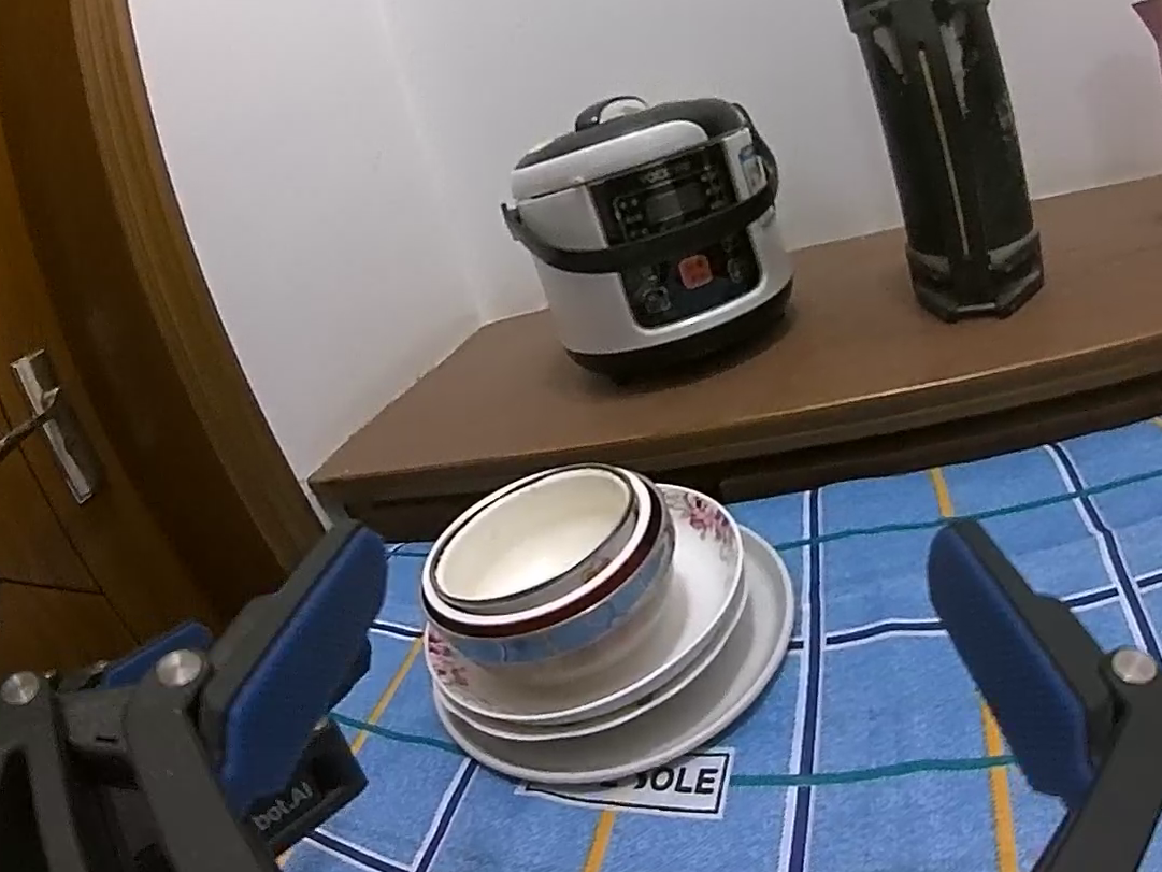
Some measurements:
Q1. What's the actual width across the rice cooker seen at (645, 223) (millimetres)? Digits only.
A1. 207

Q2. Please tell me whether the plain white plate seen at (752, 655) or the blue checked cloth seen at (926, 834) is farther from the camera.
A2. plain white plate

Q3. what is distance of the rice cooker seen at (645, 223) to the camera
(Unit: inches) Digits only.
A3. 18.5

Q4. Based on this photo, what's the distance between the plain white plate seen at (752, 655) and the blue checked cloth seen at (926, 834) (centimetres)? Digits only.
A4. 13.2

